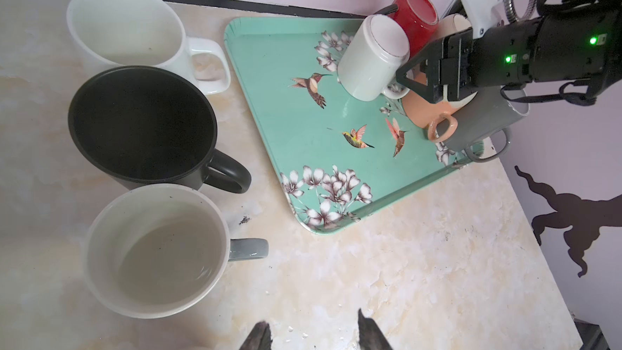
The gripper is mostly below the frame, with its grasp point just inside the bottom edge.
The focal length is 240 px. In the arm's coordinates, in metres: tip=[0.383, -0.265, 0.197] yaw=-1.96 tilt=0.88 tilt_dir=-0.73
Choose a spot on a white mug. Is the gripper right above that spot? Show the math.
White mug: at (122, 32)
Spot straight below the gripper: (247, 309)
Gap right in the image ≈ -0.138 m
Gap up in the image ≈ 0.218 m
Image right, in the arm's axes = (cos(yaw), sin(yaw)) = (cos(-1.96), sin(-1.96)) = (-0.379, -0.925)
Image up, in the arm's axes = (-sin(yaw), cos(yaw)) = (0.925, -0.379)
Move = gap right × image right + gap up × image up = -0.138 × (-0.379, -0.925) + 0.218 × (0.925, -0.379) = (0.254, 0.045) m
Target = tip + move = (0.383, -0.265) + (0.254, 0.045) = (0.637, -0.220) m
Distance to move = √(0.254² + 0.045²) = 0.258 m
Lined up (within 0.02 m)? 0.258 ≥ 0.02, so no
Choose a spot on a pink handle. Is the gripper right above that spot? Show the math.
Pink handle: at (444, 116)
Spot straight below the gripper: (247, 309)
Gap right in the image ≈ 0.291 m
Gap up in the image ≈ 0.273 m
Image right, in the arm's axes = (cos(yaw), sin(yaw)) = (cos(-1.96), sin(-1.96)) = (-0.379, -0.925)
Image up, in the arm's axes = (-sin(yaw), cos(yaw)) = (0.925, -0.379)
Move = gap right × image right + gap up × image up = 0.291 × (-0.379, -0.925) + 0.273 × (0.925, -0.379) = (0.142, -0.373) m
Target = tip + move = (0.383, -0.265) + (0.142, -0.373) = (0.525, -0.638) m
Distance to move = √(0.142² + (-0.373)²) = 0.399 m
Lined up (within 0.02 m)? 0.399 ≥ 0.02, so no
